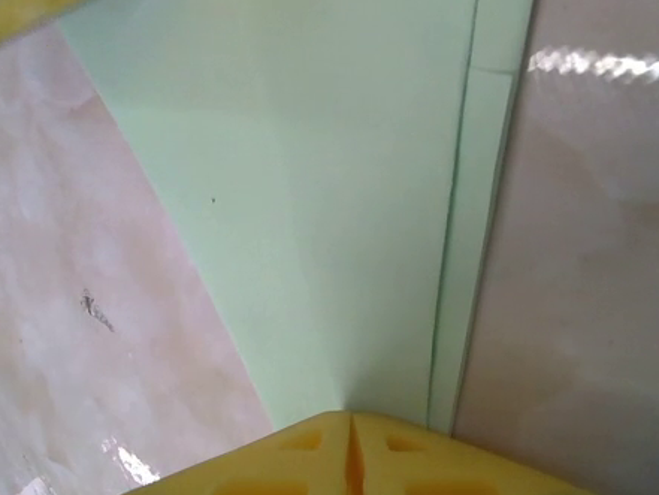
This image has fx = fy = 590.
Query: Tell me which of pixel (82, 189) and pixel (553, 111) is more distant from the lens.
Result: pixel (82, 189)
Query: Compare the depth of pixel (123, 341) and pixel (238, 298). Which is farther?
Result: pixel (123, 341)
Query: Find the distance between pixel (81, 234) and the camera. I need it in centimeters. Leave out the unit.
Result: 13
Query: Find the distance between pixel (577, 479) and the camera. I need it in centimeters. Leave out the unit.
Result: 7
Query: What depth does the camera see pixel (386, 171) at? I need it in centimeters. Leave out the unit.
Result: 8
